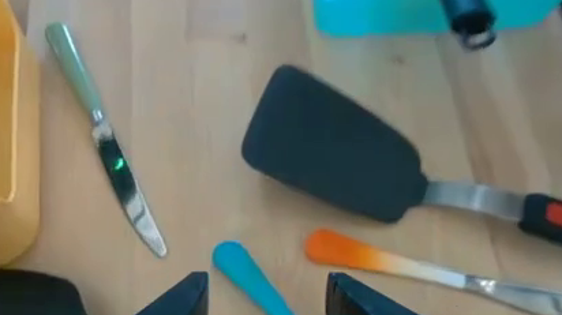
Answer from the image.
Measured from the fingertips, the green handle seen at (59, 37) is 33.6cm away.
I need to move sideways to line up with the teal handle seen at (231, 258), and the move is 0.7cm to the left.
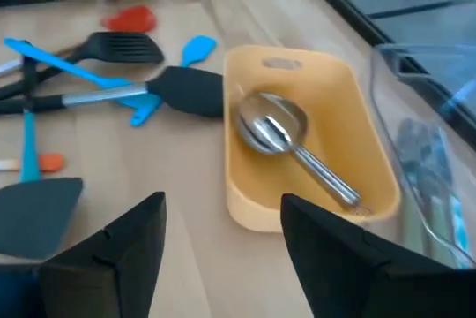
Measured from the fingertips, the blue utensil seen at (145, 102) is 28.5cm away.
I need to move sideways to line up with the orange tray seen at (303, 75), and the move is 11.6cm to the right.
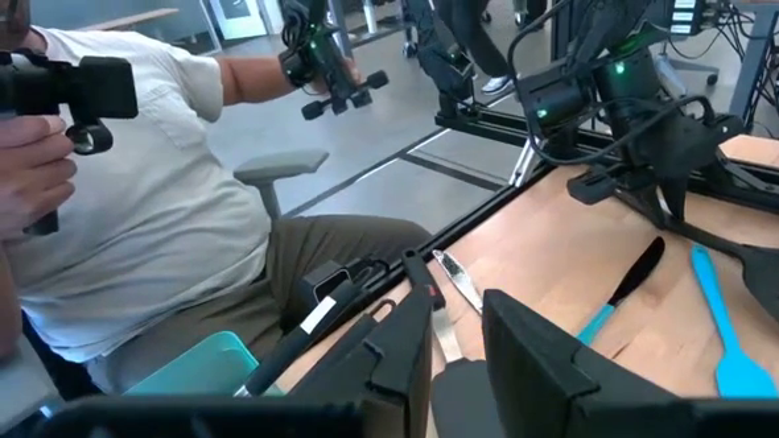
Measured from the fingertips, the teal handle seen at (590, 330) is 33.1cm away.
I need to move sideways to line up with the thin teal utensil seen at (744, 380), and the move is 24.4cm to the right.
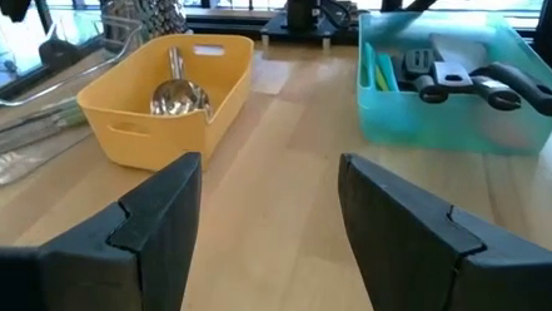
Measured from the fingertips, the black handle seen at (541, 97) is 31.7cm away.
